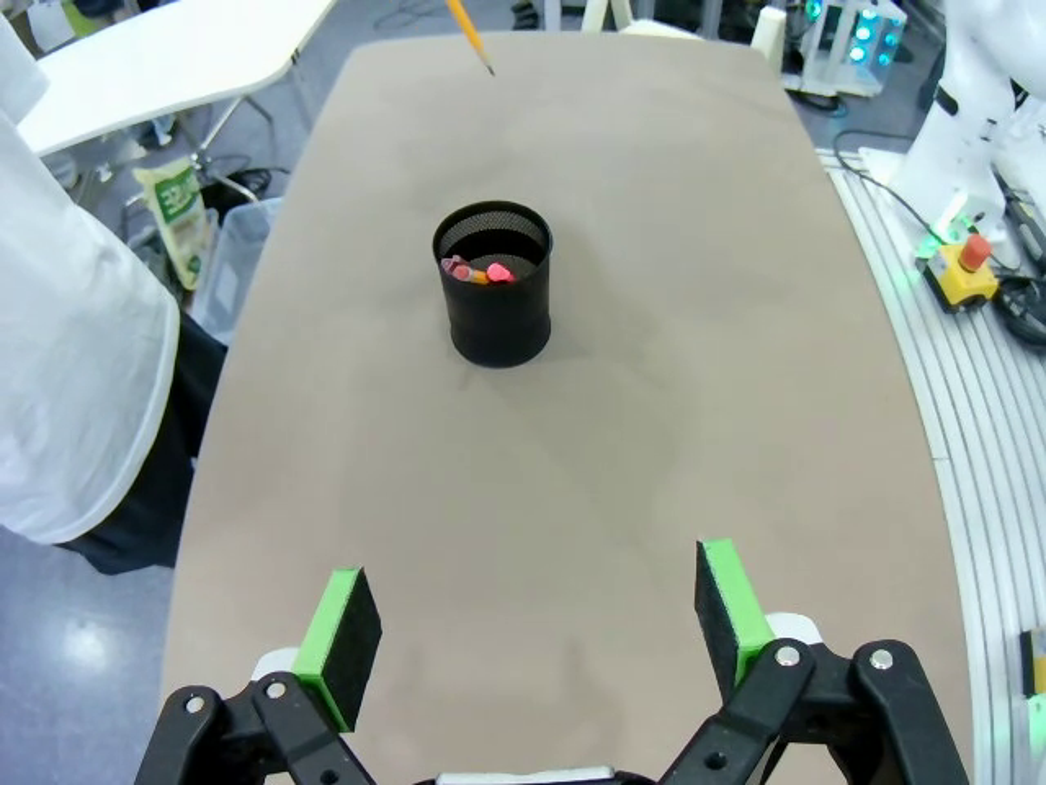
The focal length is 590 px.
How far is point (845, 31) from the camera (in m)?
1.865
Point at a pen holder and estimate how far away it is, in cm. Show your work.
Position in the image: (499, 319)
Opposite edges: (492, 201), (492, 367)
Span in pixels = 367 − 201 = 166 px
True span ≈ 12.5 cm
Distance from the camera = focal length × true span ÷ span in pixels = 590 × 12.5 ÷ 166 = 44.4 cm
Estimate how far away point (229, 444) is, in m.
0.439
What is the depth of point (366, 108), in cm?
64.9
